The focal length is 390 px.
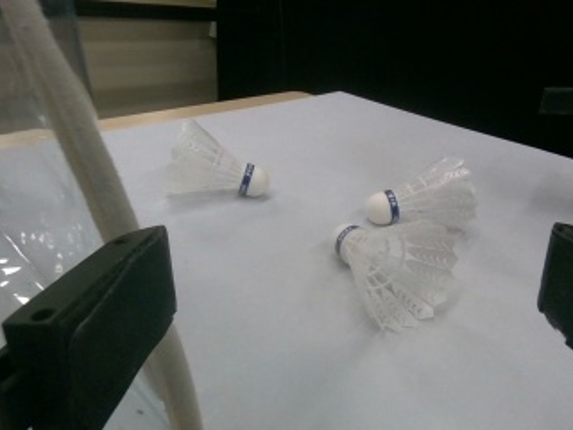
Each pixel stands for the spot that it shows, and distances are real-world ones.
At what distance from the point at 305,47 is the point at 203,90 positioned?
448 millimetres

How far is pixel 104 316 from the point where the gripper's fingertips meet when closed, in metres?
0.068

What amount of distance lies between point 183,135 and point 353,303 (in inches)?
6.95

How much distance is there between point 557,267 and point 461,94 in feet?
2.821

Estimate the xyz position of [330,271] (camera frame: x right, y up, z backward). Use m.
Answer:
(0.029, -0.037, -0.255)

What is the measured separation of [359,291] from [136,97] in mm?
1238

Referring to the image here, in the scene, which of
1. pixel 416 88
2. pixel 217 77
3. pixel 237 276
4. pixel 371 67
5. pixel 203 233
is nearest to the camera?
pixel 237 276

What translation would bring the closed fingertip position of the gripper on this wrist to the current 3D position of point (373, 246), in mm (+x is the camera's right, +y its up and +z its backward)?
(35, -12, -126)

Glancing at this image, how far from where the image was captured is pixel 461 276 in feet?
0.851

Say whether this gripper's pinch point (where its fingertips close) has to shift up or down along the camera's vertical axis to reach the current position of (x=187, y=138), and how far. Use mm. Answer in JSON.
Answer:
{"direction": "up", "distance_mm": 65}

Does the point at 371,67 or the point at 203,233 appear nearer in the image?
the point at 203,233

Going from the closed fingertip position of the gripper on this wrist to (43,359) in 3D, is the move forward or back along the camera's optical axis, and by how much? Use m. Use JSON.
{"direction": "back", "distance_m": 0.058}

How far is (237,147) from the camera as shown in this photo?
42.7 centimetres

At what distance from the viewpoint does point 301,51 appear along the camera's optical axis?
3.925ft

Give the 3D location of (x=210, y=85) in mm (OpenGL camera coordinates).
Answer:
(-278, 480, -1460)

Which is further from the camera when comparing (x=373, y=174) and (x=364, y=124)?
(x=364, y=124)

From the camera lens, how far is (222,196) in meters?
0.332

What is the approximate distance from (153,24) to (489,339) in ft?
4.309

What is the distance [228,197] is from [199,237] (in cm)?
6.1

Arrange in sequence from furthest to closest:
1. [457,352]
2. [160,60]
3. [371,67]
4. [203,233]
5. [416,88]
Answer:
[160,60]
[371,67]
[416,88]
[203,233]
[457,352]

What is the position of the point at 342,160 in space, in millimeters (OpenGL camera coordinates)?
(62, 60, -424)

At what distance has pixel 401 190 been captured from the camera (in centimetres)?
30.0

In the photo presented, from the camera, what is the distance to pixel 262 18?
123.9cm

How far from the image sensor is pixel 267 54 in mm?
1278

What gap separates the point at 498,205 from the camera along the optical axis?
359 millimetres

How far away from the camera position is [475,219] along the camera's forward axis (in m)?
0.331

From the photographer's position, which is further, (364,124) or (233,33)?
(233,33)
